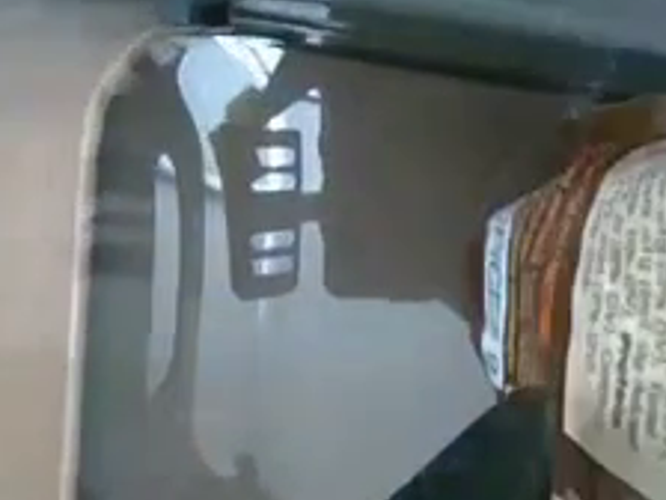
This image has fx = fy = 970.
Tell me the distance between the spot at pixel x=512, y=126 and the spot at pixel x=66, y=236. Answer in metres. 0.075 m
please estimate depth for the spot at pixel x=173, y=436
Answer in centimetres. 17.8 cm
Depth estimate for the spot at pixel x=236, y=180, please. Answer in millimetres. 165 mm
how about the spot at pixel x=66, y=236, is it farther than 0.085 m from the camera yes
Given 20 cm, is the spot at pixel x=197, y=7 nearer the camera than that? yes
